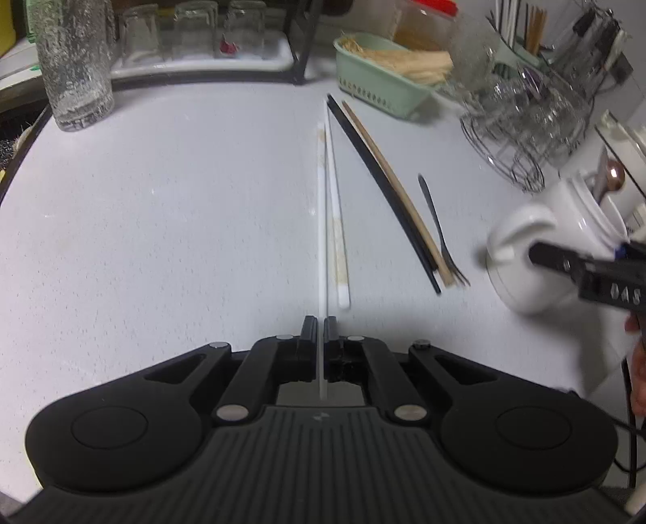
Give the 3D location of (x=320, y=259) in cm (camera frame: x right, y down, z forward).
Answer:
(-0.2, 0.4, 21.5)

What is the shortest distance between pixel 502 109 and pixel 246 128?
0.342 meters

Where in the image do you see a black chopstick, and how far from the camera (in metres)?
(378, 177), 0.272 metres

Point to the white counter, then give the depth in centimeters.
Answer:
(182, 222), 20.2 centimeters

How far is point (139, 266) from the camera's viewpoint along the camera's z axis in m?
0.177

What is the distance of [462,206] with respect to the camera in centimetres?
29.0

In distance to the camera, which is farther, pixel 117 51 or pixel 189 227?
pixel 117 51

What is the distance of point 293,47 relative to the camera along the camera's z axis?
0.362 meters

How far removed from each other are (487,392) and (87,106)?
14.65 inches

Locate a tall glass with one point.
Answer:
[75,65]

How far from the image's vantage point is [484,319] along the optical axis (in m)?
0.224

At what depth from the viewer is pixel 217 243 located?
0.660 ft

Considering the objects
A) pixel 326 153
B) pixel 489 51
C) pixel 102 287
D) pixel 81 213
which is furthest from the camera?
pixel 489 51

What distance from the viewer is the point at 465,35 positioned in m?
0.347

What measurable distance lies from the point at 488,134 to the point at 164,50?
491mm

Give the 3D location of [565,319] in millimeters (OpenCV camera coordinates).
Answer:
(271, 73, 253)

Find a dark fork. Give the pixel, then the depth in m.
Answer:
(438, 230), 0.261 m

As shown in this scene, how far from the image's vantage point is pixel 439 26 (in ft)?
1.099

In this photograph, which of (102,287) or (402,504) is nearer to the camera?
(402,504)

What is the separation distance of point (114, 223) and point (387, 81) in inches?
12.03

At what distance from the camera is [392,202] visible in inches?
10.23

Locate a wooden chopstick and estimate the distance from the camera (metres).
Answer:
(398, 190), 0.269 metres

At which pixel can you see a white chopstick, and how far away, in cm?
[322, 202], 24.3 cm
